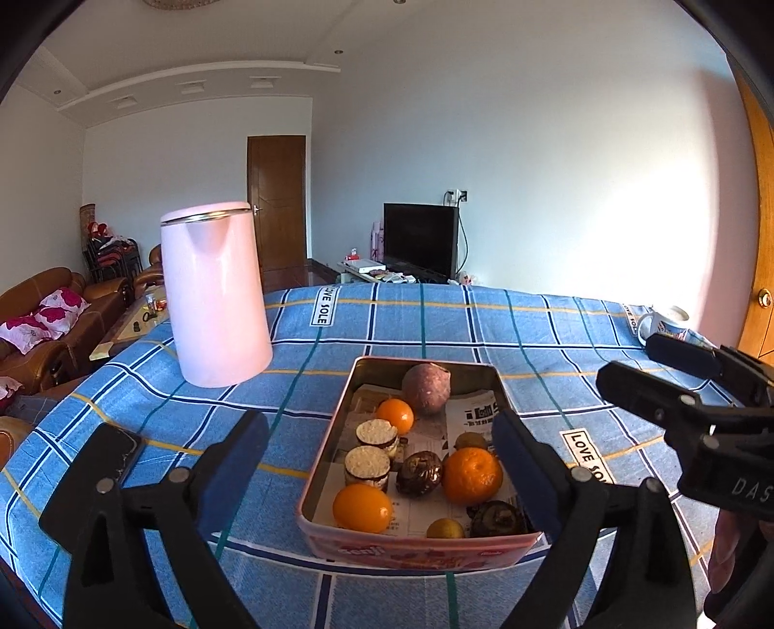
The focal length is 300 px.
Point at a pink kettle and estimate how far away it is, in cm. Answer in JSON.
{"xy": [215, 295], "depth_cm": 29.2}
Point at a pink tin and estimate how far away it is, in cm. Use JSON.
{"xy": [416, 549], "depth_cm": 12.9}
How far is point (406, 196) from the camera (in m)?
2.15
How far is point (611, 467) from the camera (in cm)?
19.8
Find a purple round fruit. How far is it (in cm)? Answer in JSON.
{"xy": [427, 388], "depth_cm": 26.8}
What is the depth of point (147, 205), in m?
2.80
